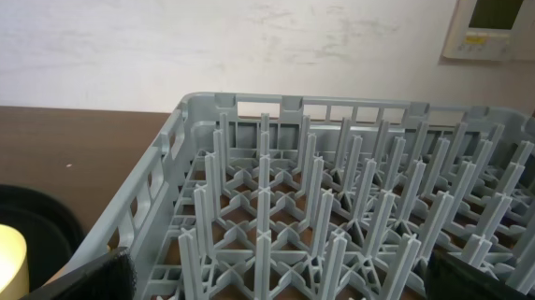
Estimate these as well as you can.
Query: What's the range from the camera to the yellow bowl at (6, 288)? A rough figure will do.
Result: about 210mm
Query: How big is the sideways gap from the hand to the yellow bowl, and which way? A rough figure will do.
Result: 190mm to the left
